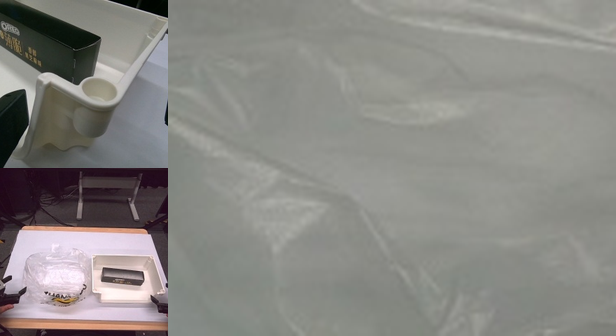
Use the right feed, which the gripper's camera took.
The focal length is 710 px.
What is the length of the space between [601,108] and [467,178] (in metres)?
0.033

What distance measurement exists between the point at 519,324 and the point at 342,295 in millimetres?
40

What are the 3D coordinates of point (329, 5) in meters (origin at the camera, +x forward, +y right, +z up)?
(0.132, -0.012, 0.030)

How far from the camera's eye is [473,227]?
169 millimetres

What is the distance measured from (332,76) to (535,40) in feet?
0.126

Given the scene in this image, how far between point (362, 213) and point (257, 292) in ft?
0.081

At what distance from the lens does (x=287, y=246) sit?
130mm

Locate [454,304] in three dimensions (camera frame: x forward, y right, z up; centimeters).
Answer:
(13.7, 1.1, -2.6)

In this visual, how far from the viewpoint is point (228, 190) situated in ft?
0.434

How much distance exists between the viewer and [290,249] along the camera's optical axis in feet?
0.428

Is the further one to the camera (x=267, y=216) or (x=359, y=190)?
(x=359, y=190)

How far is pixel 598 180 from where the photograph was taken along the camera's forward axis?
0.161m

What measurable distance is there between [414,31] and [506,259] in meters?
0.059

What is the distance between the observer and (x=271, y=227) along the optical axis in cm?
13.0

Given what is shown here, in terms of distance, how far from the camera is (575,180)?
0.161m

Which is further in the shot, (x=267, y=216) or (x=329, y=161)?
(x=329, y=161)

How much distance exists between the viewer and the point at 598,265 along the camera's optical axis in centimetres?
16.6

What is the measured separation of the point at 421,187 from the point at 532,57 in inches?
1.71

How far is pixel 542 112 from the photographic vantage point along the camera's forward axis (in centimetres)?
14.3

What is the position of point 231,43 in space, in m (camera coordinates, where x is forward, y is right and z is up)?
(0.143, -0.033, 0.025)
